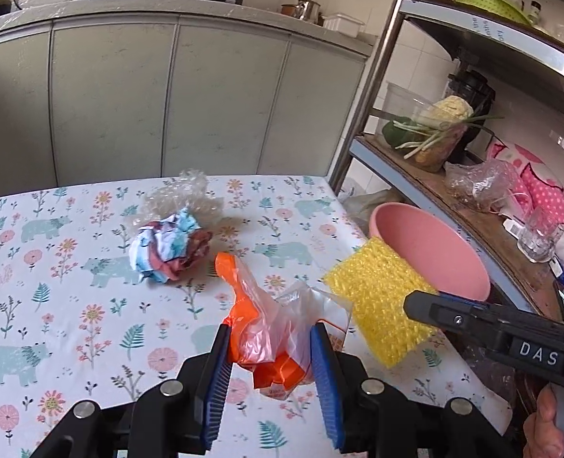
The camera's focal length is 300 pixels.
Work out whether the plastic bag seen at (x=270, y=335) or pixel (x=461, y=236) is the more distant one. Answer in a sentence. Answer: Between the plastic bag seen at (x=270, y=335) and pixel (x=461, y=236), the greater distance from the camera belongs to pixel (x=461, y=236).
how far away is the crumpled paper ball seen at (x=172, y=248) from the camera in this shot
[inches] Answer in a sentence. Answer: Seen from the camera, the crumpled paper ball seen at (x=172, y=248) lies at a depth of 9.2 inches.
how about the tablecloth seen at (x=92, y=325), is it farther than 5 inches from the camera
Write 1 for yes and 0 for no. Answer: 1
Need depth of pixel (x=339, y=65) from the camera. [inches] Answer in a sentence. Answer: The camera is separated from pixel (x=339, y=65) by 41.7 inches.
pixel (x=499, y=244) or pixel (x=181, y=166) nearer to camera
Answer in a sentence. Answer: In this photo, of pixel (x=499, y=244) and pixel (x=181, y=166), the one closer to the camera is pixel (x=499, y=244).
